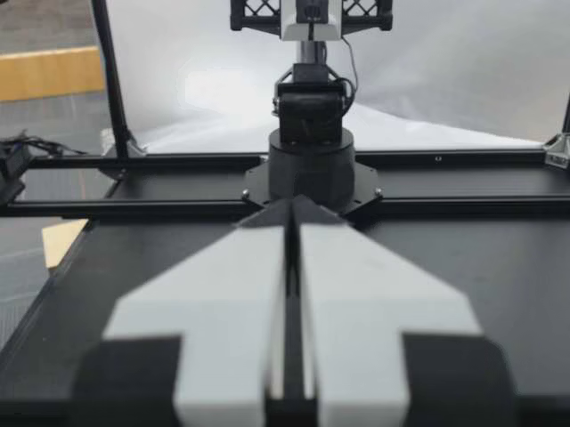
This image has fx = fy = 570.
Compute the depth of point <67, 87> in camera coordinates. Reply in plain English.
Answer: From the lens, point <67, 87> is about 257.7 centimeters away.
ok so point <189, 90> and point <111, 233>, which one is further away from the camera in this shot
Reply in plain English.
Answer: Comparing how far point <189, 90> and point <111, 233> are from the camera, the farther is point <189, 90>.
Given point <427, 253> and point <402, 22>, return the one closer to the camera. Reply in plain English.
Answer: For point <427, 253> versus point <402, 22>, closer to the camera is point <427, 253>.
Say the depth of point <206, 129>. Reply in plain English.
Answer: The camera's distance to point <206, 129> comes out to 108.5 centimeters.
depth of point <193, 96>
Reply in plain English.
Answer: Along the camera's viewing axis, point <193, 96> is 104.7 centimeters out.
